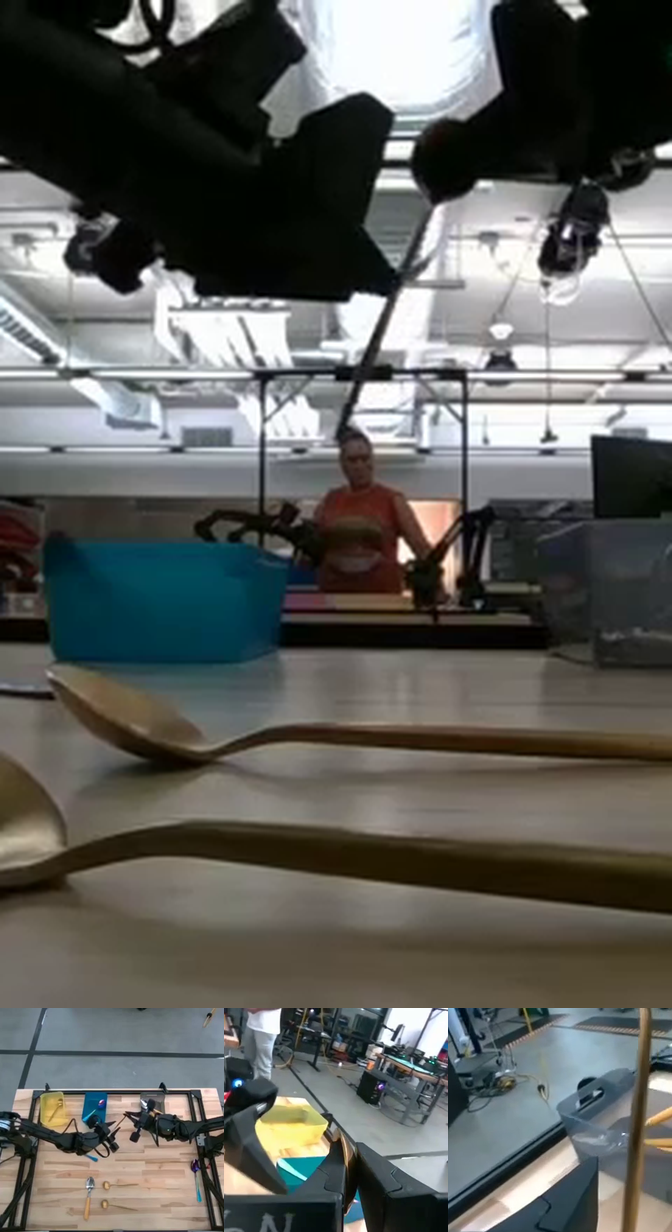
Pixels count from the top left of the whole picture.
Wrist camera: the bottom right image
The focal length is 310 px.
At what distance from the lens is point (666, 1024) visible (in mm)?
3443

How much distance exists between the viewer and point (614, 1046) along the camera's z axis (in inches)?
126.73

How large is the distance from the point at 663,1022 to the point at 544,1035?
5.044 ft

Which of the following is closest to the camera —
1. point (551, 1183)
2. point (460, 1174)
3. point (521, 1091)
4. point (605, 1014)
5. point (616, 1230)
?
point (616, 1230)

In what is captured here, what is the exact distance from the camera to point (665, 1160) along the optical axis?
294 millimetres

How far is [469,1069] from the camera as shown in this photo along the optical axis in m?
3.147

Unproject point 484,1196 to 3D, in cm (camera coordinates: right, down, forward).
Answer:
(-9.3, 9.7, 40.8)

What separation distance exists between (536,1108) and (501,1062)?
1189 mm

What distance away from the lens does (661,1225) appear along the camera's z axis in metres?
0.298

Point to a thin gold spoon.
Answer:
[637,1124]

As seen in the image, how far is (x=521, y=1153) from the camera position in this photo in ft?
1.442

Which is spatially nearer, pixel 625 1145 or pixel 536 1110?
pixel 625 1145

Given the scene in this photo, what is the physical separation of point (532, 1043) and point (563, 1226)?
3.980 meters

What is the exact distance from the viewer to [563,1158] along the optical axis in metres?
0.432

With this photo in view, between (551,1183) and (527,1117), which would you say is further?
(527,1117)

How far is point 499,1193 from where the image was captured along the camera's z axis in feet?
1.334

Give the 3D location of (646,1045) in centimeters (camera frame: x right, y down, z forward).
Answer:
(3.0, -2.6, 10.3)

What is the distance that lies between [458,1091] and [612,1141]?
2477 mm
